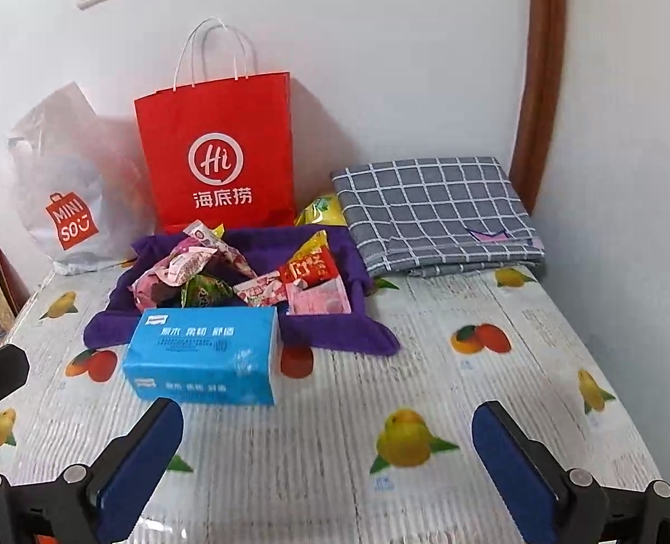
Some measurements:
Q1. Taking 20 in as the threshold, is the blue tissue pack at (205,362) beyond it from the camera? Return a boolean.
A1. False

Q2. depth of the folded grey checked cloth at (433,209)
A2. 56.5 cm

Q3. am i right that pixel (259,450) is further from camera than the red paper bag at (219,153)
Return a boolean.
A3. False

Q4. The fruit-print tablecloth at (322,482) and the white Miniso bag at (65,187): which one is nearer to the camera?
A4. The fruit-print tablecloth

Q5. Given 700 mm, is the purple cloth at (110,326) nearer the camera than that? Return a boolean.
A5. True

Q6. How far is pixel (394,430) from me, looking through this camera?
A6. 29.6 cm

